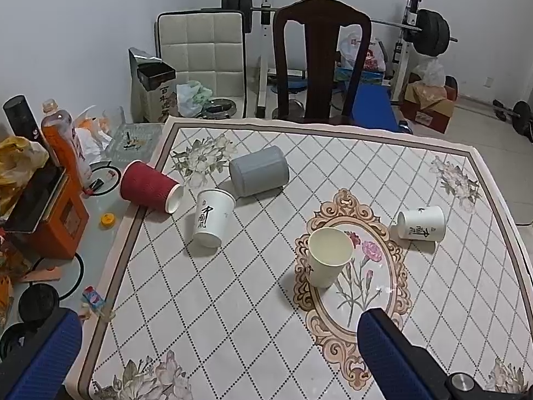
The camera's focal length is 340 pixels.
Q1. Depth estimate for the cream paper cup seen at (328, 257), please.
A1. 0.493m

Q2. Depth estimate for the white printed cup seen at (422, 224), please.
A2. 0.556m

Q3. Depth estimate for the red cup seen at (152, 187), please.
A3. 0.640m

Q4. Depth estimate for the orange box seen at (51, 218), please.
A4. 0.543m

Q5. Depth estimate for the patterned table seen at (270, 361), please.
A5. 0.471m

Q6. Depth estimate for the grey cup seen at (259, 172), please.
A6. 0.647m

